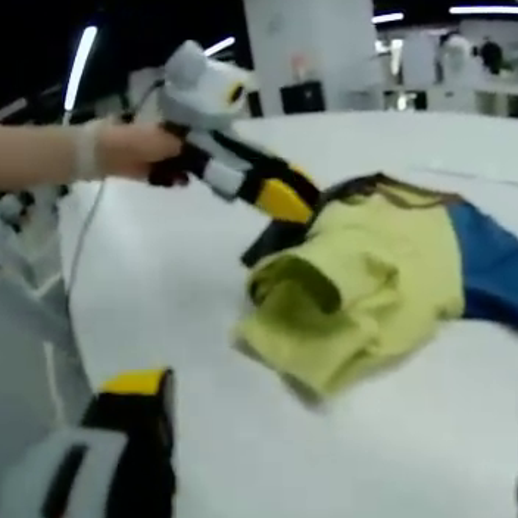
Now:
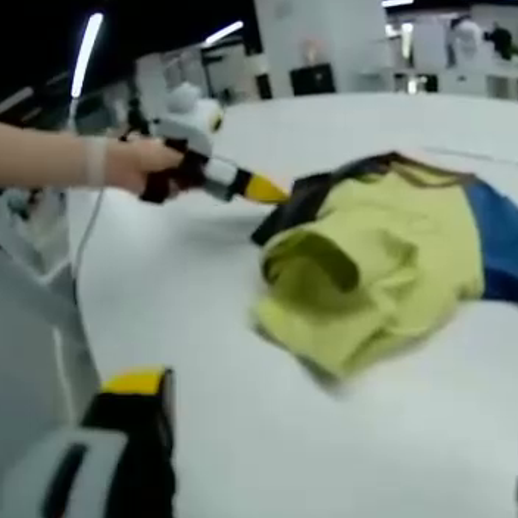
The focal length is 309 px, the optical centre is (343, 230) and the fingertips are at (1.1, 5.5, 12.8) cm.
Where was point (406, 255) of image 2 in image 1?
[388, 277]
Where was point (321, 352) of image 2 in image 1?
[305, 371]
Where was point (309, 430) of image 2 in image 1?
[294, 444]
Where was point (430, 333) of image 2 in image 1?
[411, 352]
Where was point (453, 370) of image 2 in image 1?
[434, 387]
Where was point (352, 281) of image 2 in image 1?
[334, 304]
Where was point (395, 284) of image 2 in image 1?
[376, 306]
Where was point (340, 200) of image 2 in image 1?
[326, 223]
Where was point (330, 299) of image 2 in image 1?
[313, 320]
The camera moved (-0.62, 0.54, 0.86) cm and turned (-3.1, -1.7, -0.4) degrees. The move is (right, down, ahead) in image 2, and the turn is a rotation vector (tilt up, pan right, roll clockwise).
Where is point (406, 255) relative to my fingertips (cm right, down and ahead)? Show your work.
Same point in image 1: (388, 277)
Lens distortion: small
Corrected for the turn = (388, 277) rotated by (3.1, 1.7, 0.4) degrees = (397, 261)
Parallax in x = 397 - 406 = -9 px, too small to triangulate
Depth ≈ 24.1 cm
Right of the camera ≈ 5.1 cm
Down from the camera ≈ 2.0 cm
From the fingertips = (right, down, depth) - fingertips = (5.1, 2.0, 24.1) - (1.1, 5.5, 12.8) = (4.0, -3.5, 11.3) cm
Would the fingertips close on that exact spot? no
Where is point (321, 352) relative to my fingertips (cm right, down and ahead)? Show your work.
Same point in image 1: (305, 371)
Lens distortion: too large to triangulate
Depth ≈ 19.7 cm
Right of the camera ≈ -1.5 cm
Down from the camera ≈ 8.2 cm
From the fingertips = (right, down, depth) - fingertips = (-1.5, 8.2, 19.7) - (1.1, 5.5, 12.8) = (-2.6, 2.7, 6.9) cm
Would the fingertips close on that exact spot? no
